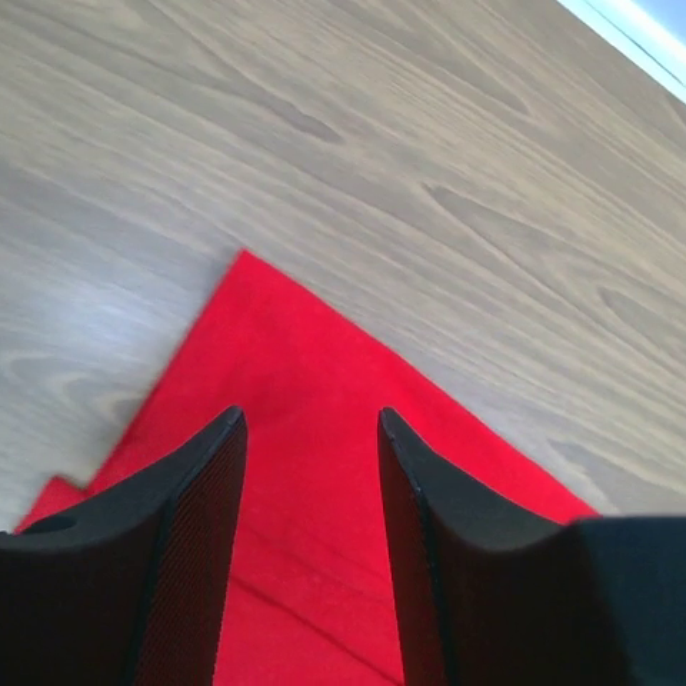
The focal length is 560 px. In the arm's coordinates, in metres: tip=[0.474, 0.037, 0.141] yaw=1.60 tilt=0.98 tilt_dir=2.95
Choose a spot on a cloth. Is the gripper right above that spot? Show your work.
Cloth: pixel (269, 350)
Where the gripper would land: (241, 408)
Gap right in the image ≈ 0.013 m
Gap up in the image ≈ 0.028 m
Image right, in the arm's axes = (cos(yaw), sin(yaw)) = (cos(1.60), sin(1.60)) = (-0.029, 1.000)
Image up, in the arm's axes = (-sin(yaw), cos(yaw)) = (-1.000, -0.029)
Move = gap right × image right + gap up × image up = 0.013 × (-0.029, 1.000) + 0.028 × (-1.000, -0.029) = (-0.028, 0.012) m
New position = tip + move = (0.474, 0.037) + (-0.028, 0.012) = (0.446, 0.049) m
Distance to move = √((-0.028)² + 0.012²) = 0.030 m
Lined up (within 0.02 m)? 0.030 ≥ 0.02, so no
